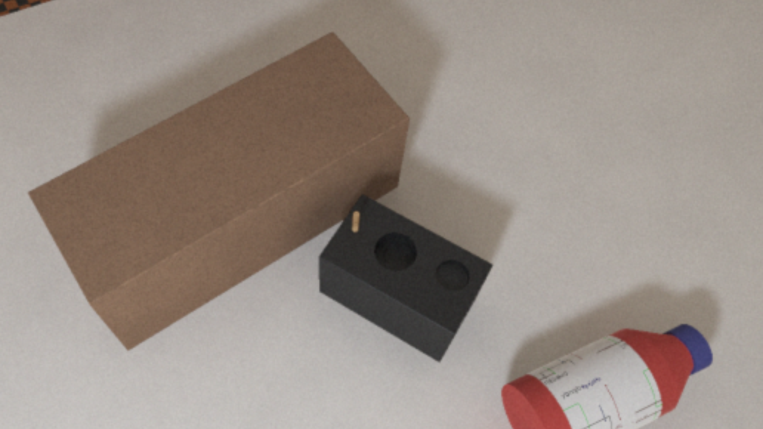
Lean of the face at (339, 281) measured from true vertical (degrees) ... 0 deg
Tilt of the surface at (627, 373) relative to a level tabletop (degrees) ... 1 deg
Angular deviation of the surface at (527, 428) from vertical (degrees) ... 0 deg
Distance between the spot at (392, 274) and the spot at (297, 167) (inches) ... 4 inches
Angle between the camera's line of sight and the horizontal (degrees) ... 62 deg
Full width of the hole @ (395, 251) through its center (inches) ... 1 inch
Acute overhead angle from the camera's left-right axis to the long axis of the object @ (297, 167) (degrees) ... 36 deg
